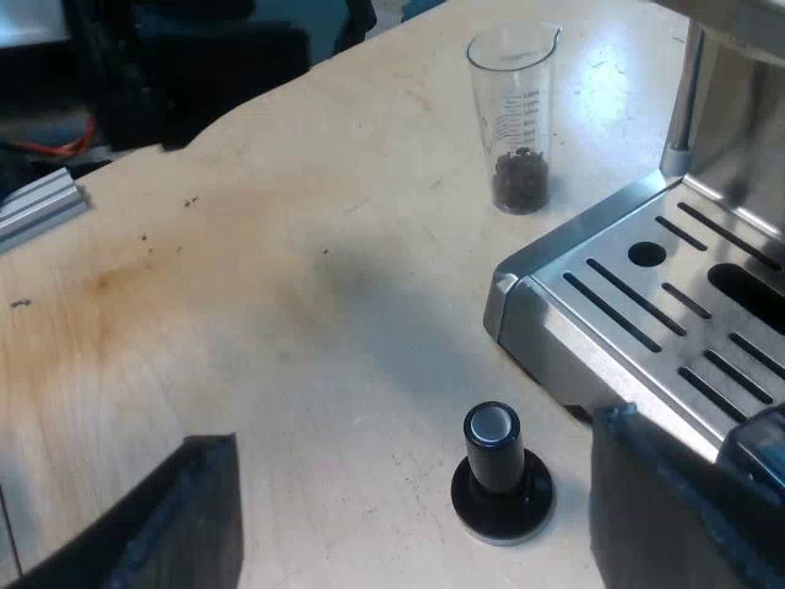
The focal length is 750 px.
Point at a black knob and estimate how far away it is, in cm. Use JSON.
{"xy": [498, 474], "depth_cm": 34.0}
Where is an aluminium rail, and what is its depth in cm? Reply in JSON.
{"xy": [43, 203], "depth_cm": 59.7}
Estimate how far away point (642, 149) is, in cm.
53.6
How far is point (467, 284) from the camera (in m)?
0.480
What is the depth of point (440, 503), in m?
0.383
